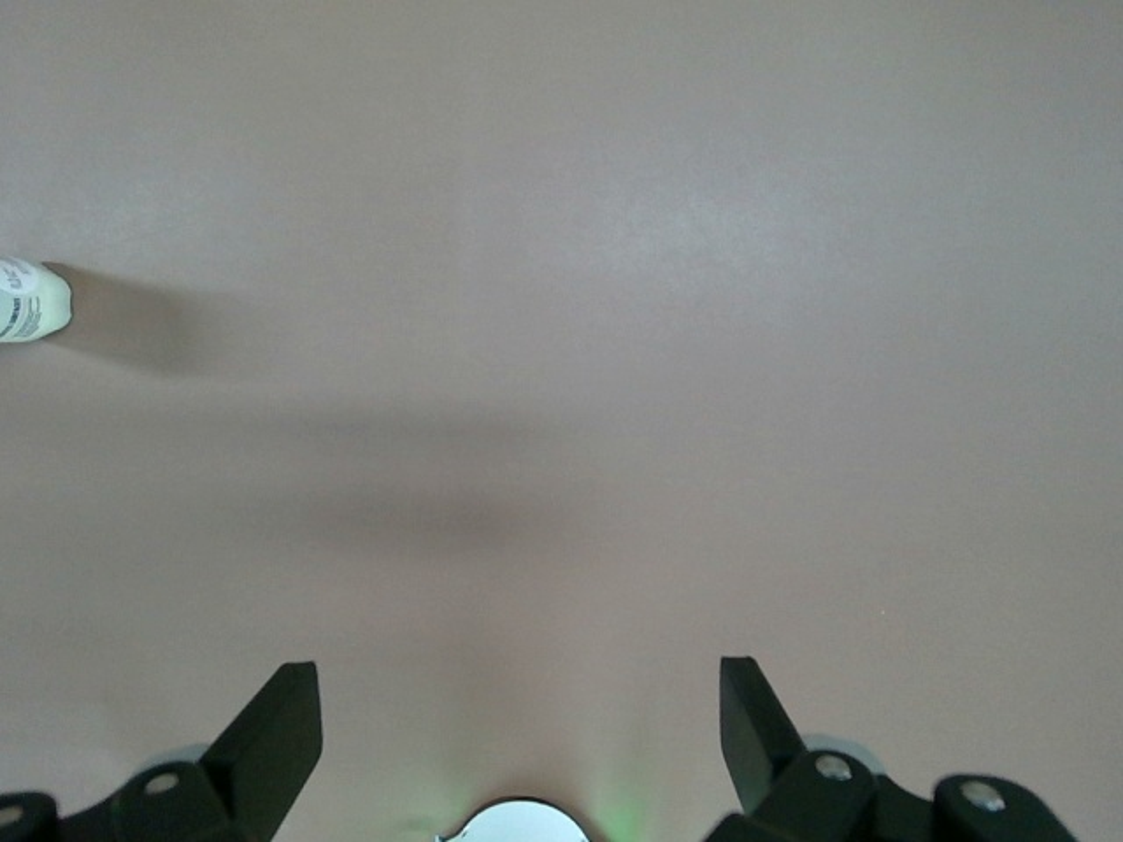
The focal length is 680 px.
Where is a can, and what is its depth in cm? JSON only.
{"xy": [30, 299], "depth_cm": 56.4}
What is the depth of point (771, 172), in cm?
59.4
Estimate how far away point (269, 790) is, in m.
0.12
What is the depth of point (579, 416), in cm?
63.7
